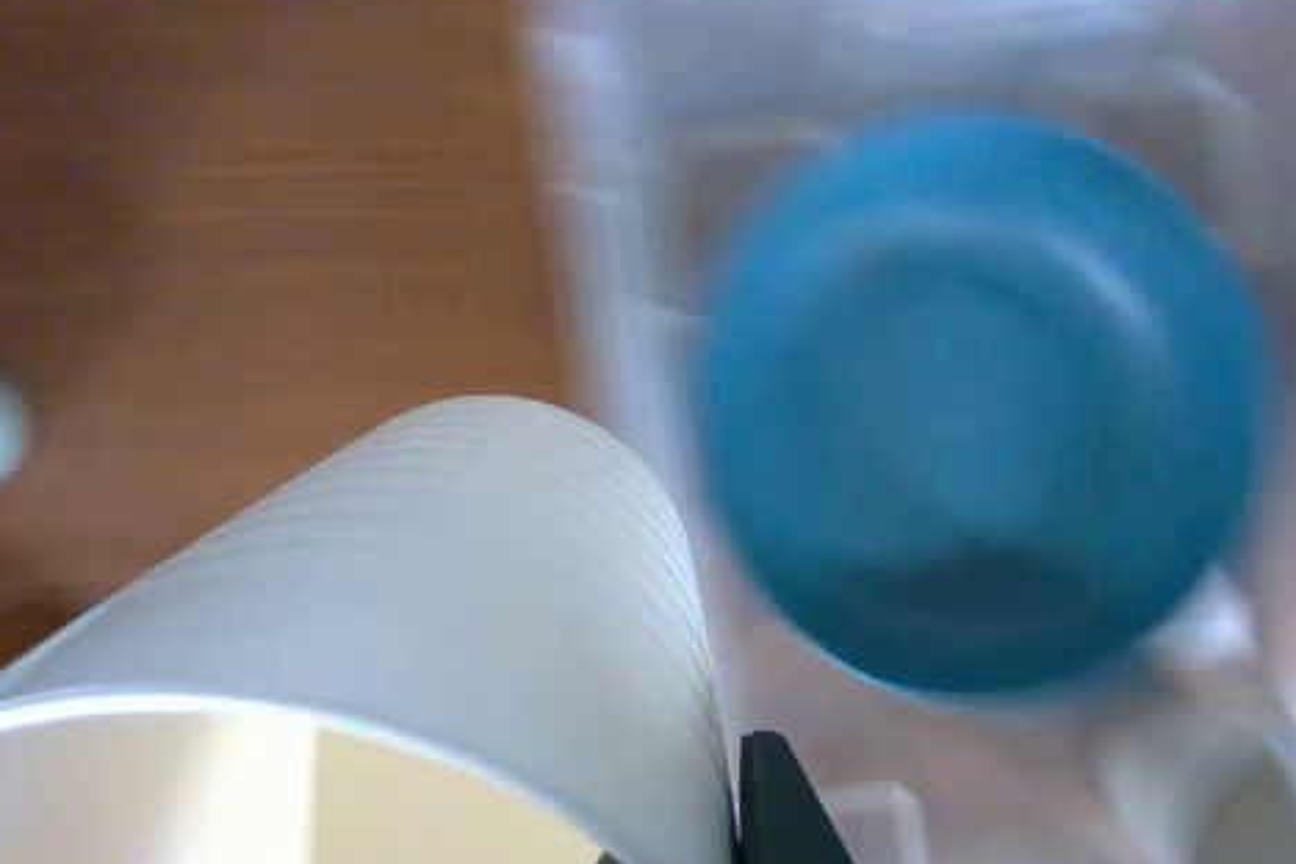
When the blue bowl near (992, 361) is dragged toward the photo's centre, which side of it trails, left or right? right
Is the blue bowl near (992, 361) closer to the image's left edge than to its right edge? no
